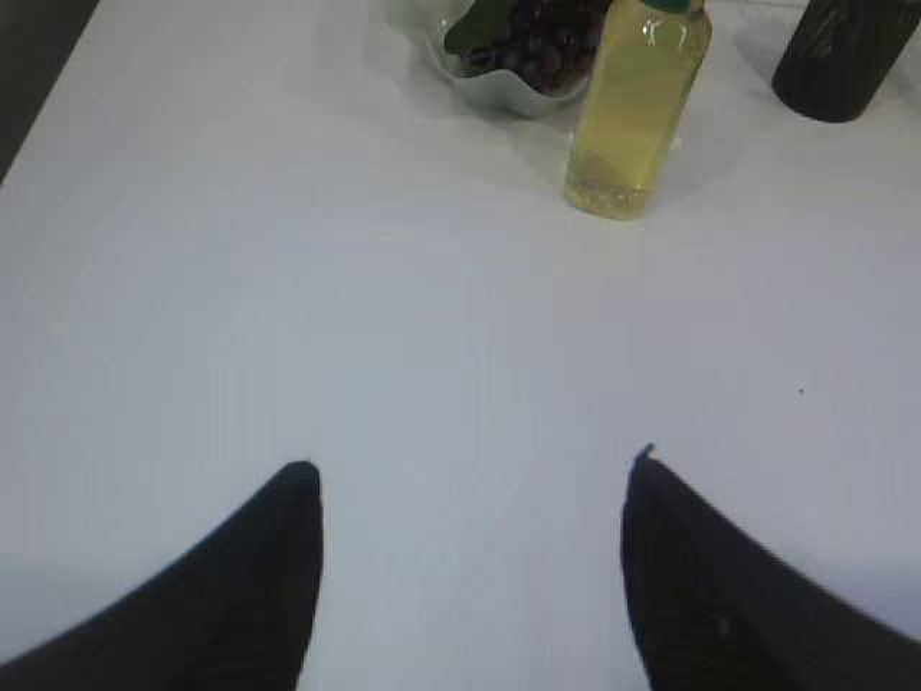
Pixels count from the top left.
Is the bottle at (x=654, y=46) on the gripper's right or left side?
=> Right
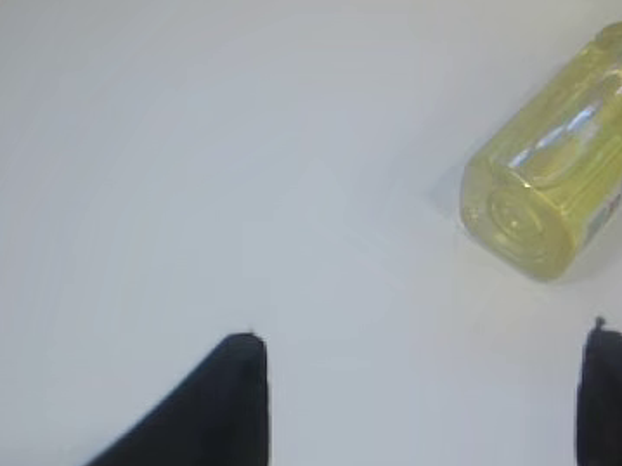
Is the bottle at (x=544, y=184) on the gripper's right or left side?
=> Right
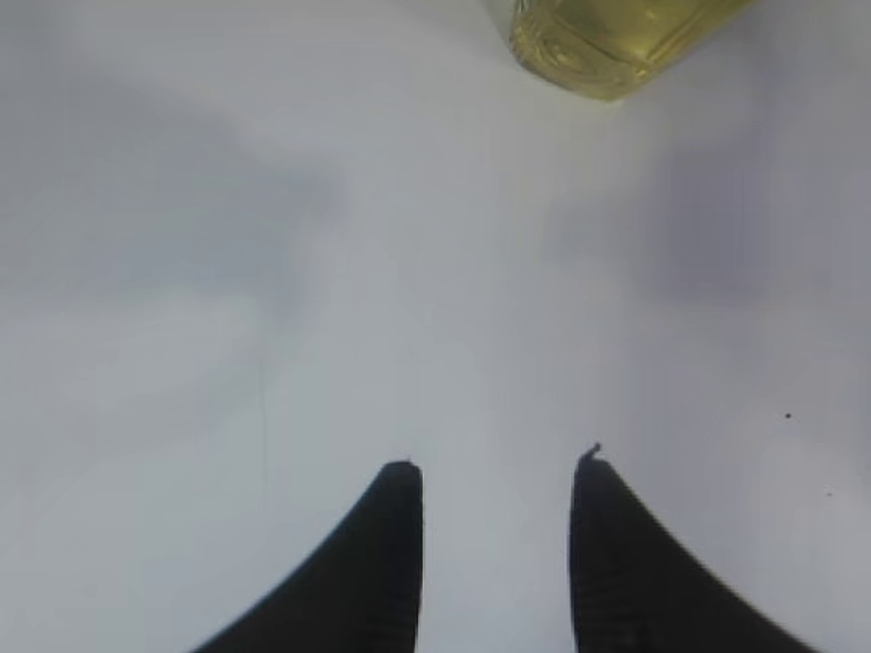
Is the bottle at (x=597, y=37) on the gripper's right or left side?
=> Right
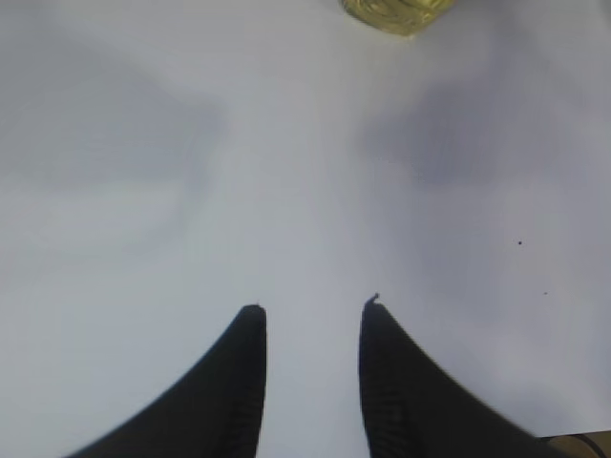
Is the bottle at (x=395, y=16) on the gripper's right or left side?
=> Right
